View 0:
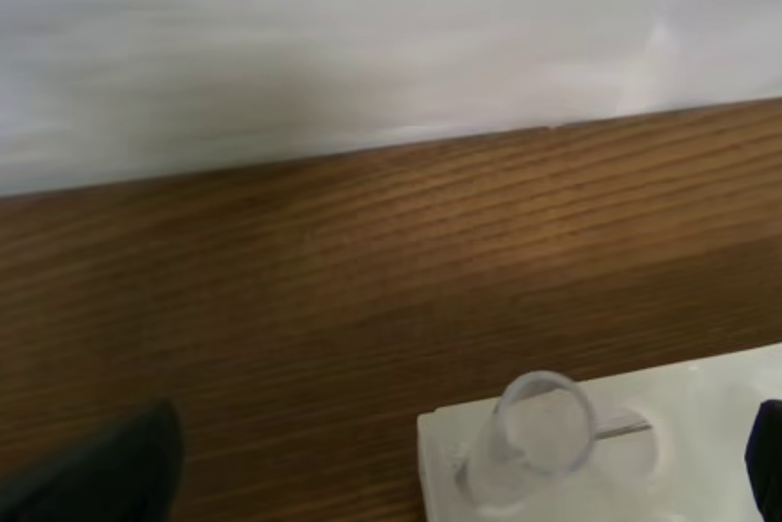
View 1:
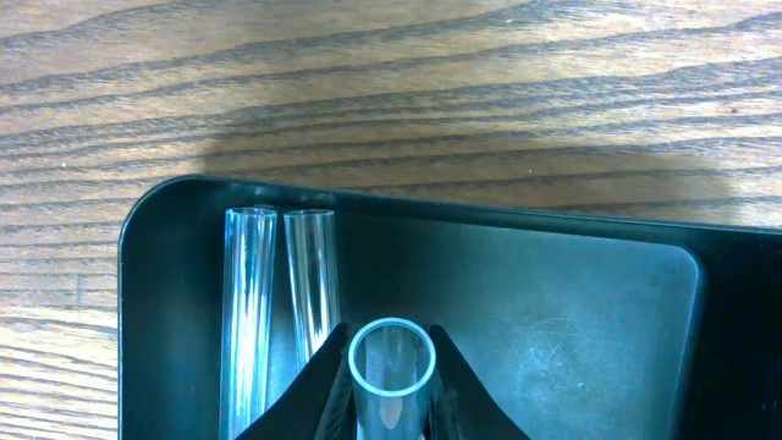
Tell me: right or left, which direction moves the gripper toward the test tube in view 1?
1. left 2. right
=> 1. left
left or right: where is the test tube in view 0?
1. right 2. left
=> 1. right
